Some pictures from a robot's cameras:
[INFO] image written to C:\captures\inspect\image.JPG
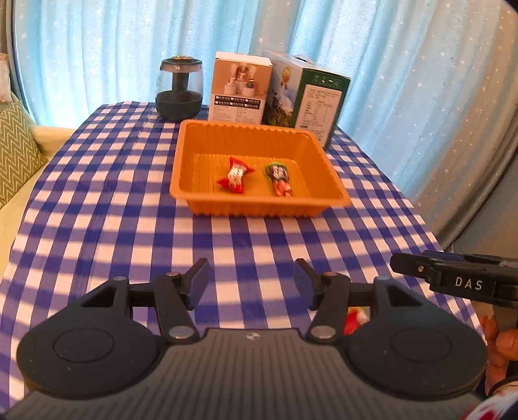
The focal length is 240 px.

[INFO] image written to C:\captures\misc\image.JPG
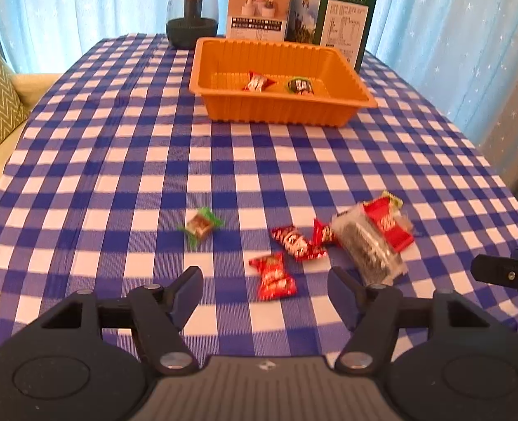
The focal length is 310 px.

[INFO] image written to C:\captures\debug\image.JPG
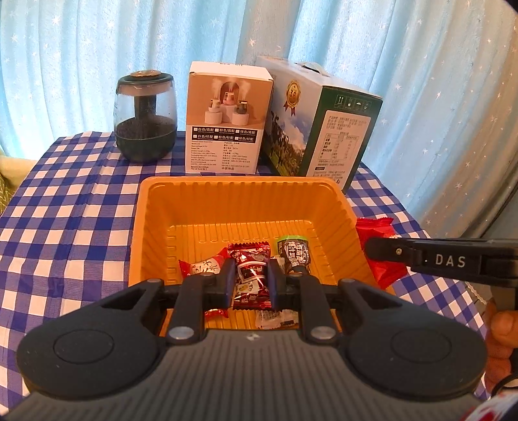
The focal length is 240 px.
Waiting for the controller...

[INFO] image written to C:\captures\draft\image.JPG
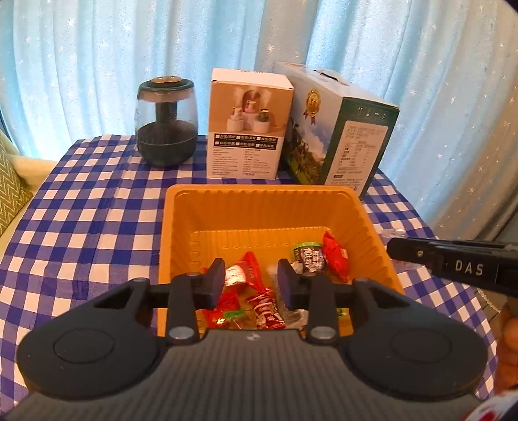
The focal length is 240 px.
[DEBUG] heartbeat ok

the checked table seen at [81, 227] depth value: 31 centimeters
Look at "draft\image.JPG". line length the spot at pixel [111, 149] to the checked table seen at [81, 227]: 25 centimeters
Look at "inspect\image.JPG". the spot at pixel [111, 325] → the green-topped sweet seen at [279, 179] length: 39 centimeters
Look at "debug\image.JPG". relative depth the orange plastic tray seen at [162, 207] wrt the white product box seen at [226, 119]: -8 centimeters
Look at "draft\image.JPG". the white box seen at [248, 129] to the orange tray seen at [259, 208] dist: 14 centimeters
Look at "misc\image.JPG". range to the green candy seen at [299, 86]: 50 centimeters
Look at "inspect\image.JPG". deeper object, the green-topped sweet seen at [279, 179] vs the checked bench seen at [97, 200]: the green-topped sweet
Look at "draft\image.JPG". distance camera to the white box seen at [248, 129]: 39 centimeters
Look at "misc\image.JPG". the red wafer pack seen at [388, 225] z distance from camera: 30 centimeters
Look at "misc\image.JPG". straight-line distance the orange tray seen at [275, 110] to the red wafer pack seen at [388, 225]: 23 centimeters
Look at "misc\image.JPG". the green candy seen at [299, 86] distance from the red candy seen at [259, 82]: 8 centimeters
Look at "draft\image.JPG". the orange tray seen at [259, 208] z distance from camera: 34 centimeters
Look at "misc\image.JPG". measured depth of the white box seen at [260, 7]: 56 centimeters
